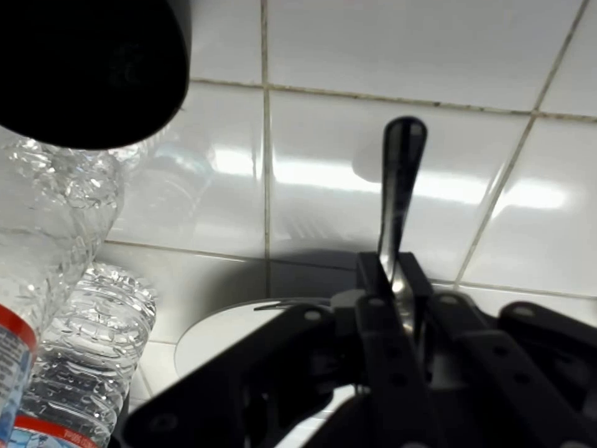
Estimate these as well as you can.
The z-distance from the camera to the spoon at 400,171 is 0.140 metres.
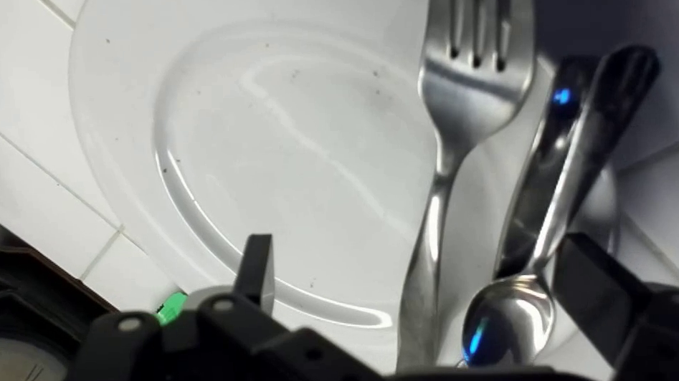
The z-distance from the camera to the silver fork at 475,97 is 0.135 metres.
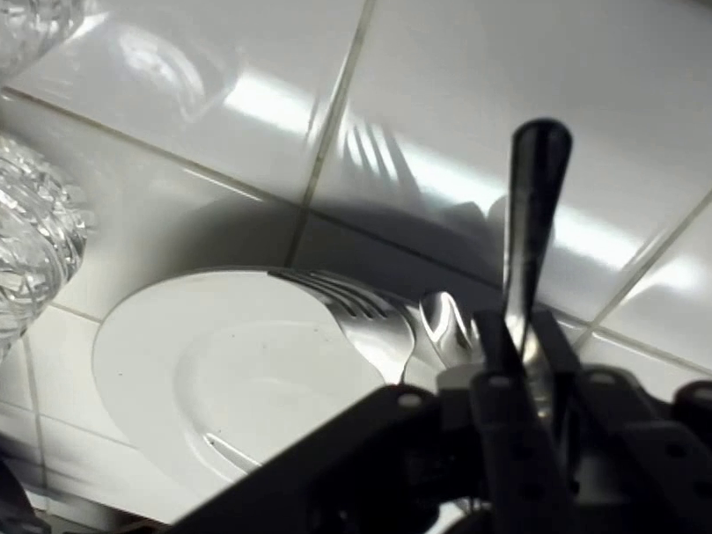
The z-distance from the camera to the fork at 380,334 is 0.218 metres.
